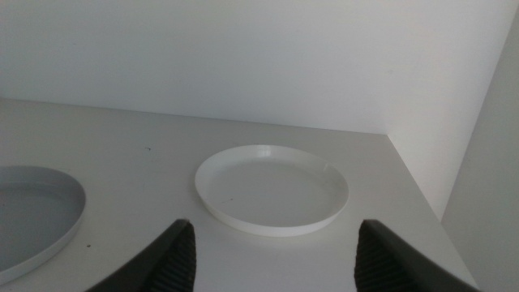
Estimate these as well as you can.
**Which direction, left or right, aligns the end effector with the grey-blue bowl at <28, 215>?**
left

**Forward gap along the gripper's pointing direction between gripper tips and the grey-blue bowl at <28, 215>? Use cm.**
22.5

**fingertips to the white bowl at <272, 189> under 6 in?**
No

